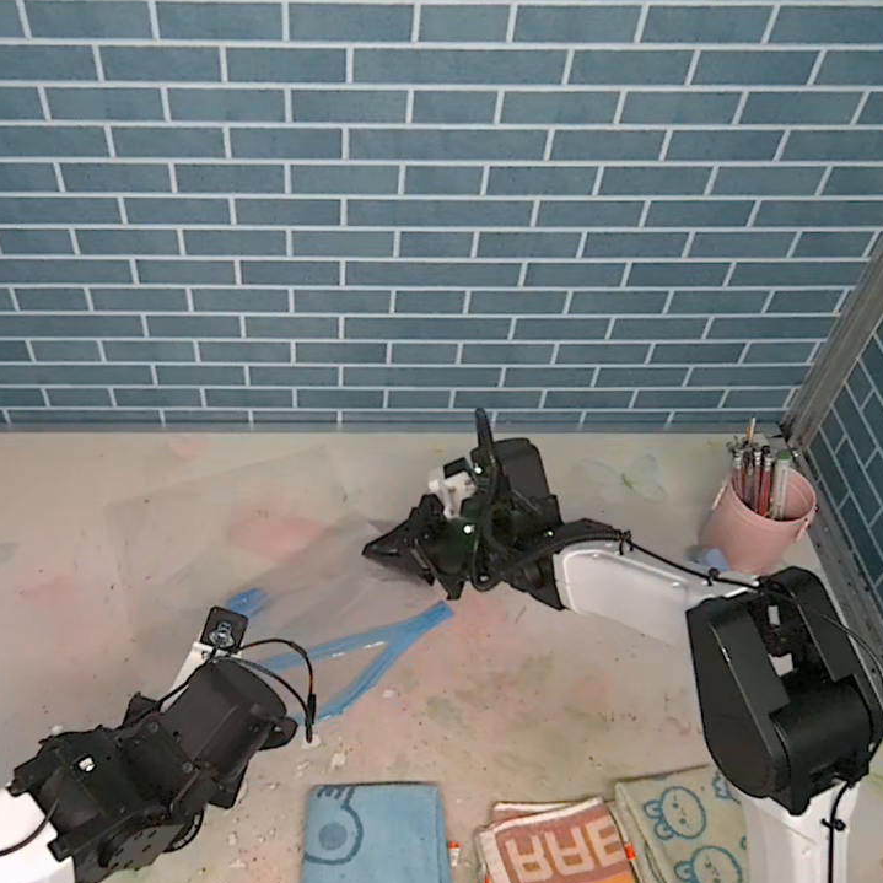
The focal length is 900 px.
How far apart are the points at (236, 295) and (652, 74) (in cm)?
51.3
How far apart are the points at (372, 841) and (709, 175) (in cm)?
78.9
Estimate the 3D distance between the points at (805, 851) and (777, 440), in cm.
81.6
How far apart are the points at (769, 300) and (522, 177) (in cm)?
37.1
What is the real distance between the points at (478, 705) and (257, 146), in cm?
64.2
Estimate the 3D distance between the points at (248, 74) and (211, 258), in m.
0.223
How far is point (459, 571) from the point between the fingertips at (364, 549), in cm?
12.8
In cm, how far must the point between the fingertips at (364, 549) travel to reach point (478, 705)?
20.9
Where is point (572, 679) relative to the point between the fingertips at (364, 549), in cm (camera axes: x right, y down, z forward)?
23.1, 14.5, 2.0
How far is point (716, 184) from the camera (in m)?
0.996
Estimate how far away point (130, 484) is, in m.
1.187
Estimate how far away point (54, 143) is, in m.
0.956
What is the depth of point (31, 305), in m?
1.116
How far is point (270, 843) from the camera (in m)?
0.879
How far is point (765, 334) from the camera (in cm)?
116.1
